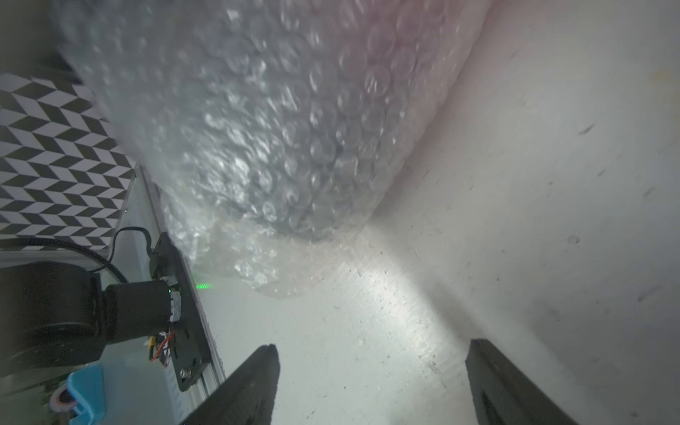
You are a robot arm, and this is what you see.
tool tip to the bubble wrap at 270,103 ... 4 inches
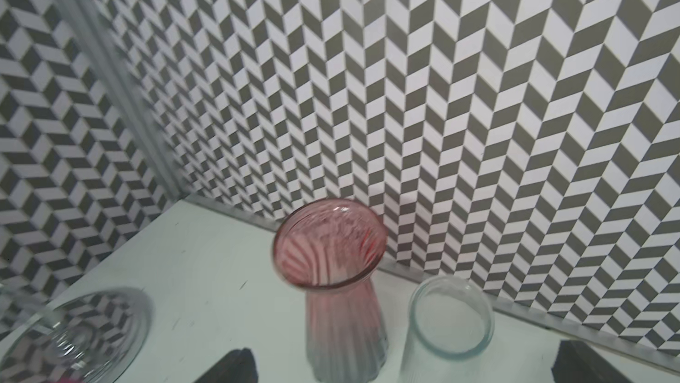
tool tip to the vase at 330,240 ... 8 inches
